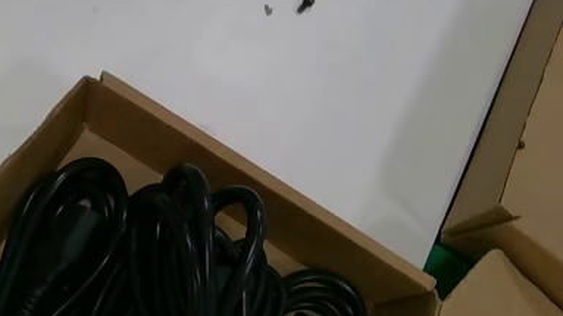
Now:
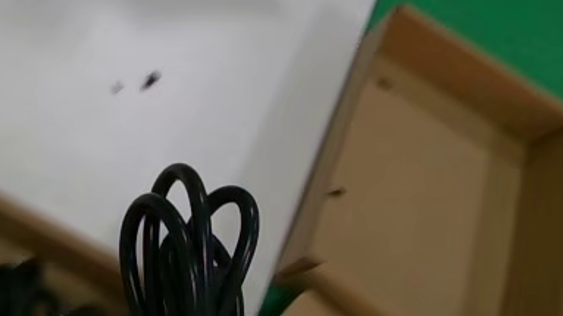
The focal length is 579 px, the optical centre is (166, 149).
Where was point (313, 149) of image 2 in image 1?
[487, 94]
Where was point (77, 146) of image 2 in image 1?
[224, 70]
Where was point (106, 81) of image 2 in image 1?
[257, 3]
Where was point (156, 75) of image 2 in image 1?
[310, 0]
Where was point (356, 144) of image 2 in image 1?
[538, 93]
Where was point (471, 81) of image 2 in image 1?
out of view
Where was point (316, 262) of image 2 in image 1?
[509, 216]
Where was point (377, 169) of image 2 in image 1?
[562, 123]
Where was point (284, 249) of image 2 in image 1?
[455, 202]
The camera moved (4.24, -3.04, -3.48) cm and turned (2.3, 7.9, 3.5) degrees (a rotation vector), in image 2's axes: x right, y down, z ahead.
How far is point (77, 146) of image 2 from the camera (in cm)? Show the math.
In image 1: (224, 70)
Lens distortion: small
With the camera's turn undone = (224, 70) rotated by (-2.3, -7.9, -3.5) degrees = (140, 93)
Parallax in x = 140 - 77 = 63 px
Pixels from centre = 140 - 166 = -26 px
Depth = (focal length * move right - pixels from centre * move ahead) / parallax = (579 * 4.24 - (-26) * (-3.48)) / 63 = (2454.96 - 90.48) / 63 = 2364.48 / 63 = 37.5 cm
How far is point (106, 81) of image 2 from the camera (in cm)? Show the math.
In image 1: (257, 3)
Lens distortion: small
With the camera's turn undone = (257, 3) rotated by (-2.3, -7.9, -3.5) degrees = (168, 26)
Parallax in x = 168 - 106 = 62 px
Pixels from centre = 168 - 166 = 2 px
Depth = (focal length * move right - pixels from centre * move ahead) / parallax = (579 * 4.24 - 2 * (-3.48)) / 62 = (2454.96 - (-6.96)) / 62 = 2461.92 / 62 = 39.7 cm
